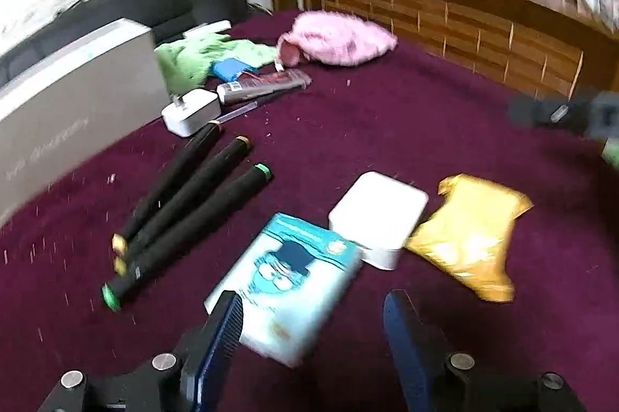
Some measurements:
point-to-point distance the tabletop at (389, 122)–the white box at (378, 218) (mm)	125
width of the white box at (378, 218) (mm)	47
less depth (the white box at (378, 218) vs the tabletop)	white box
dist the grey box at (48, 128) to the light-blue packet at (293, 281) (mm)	266
